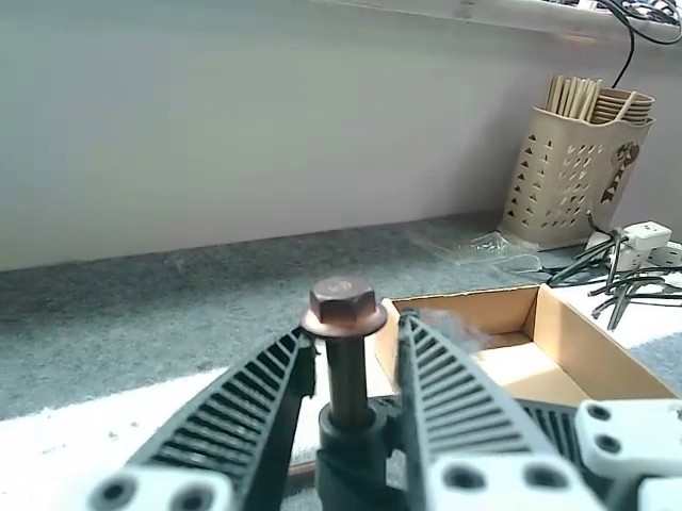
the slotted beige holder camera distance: 55cm.
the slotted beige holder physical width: 14cm.
